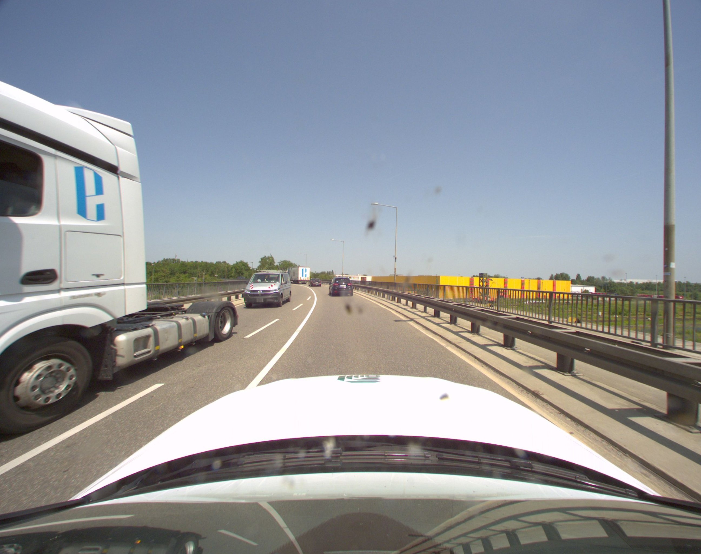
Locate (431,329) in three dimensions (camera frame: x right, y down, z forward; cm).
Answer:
(210, 145, 721)

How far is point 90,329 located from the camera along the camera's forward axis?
128 inches

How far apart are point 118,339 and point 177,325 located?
1.11 metres

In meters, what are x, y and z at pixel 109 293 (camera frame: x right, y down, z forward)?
(-3.22, 0.23, 3.44)

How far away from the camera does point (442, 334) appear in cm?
646

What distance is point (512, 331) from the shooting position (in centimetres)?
455

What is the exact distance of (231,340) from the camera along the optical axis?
638 cm

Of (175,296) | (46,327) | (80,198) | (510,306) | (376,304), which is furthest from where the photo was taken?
(376,304)

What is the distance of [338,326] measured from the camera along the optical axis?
802 cm

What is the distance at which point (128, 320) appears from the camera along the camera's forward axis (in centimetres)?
410

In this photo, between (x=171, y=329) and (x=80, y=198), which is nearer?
(x=80, y=198)

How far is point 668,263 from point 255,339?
884cm

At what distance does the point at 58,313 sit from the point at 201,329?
263 centimetres

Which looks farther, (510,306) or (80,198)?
(510,306)

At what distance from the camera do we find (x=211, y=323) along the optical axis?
5.84 metres

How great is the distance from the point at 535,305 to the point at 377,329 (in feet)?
16.8

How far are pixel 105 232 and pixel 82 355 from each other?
1.51 metres

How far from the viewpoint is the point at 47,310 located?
2.77m

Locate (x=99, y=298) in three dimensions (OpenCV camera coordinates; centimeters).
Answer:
(-324, 29, 332)

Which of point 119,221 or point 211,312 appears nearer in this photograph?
point 119,221

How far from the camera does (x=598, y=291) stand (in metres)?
6.16

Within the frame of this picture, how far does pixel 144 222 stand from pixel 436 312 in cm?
822

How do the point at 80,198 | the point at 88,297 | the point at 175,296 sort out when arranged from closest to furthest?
the point at 80,198 < the point at 88,297 < the point at 175,296
